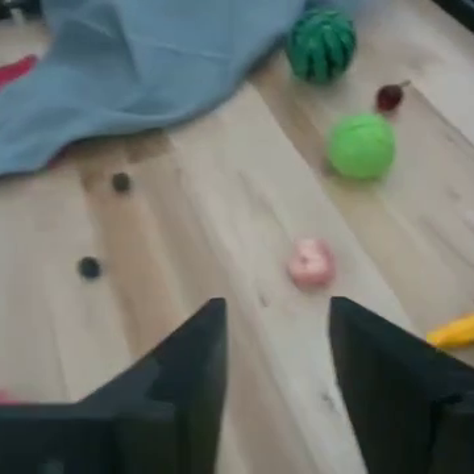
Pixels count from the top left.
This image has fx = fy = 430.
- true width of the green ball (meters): 0.05
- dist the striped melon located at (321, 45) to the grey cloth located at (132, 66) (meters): 0.18
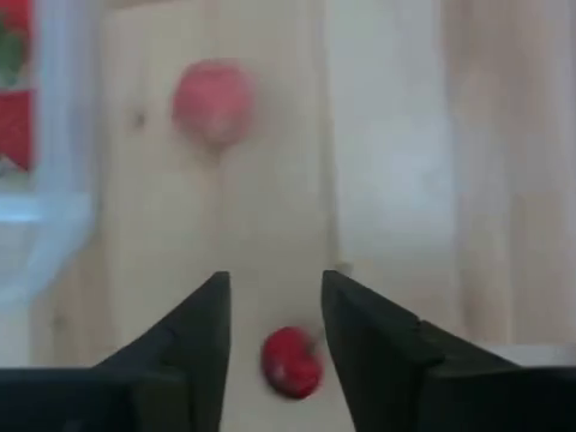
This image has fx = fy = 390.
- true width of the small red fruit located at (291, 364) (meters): 0.02
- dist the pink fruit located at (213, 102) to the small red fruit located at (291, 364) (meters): 0.10
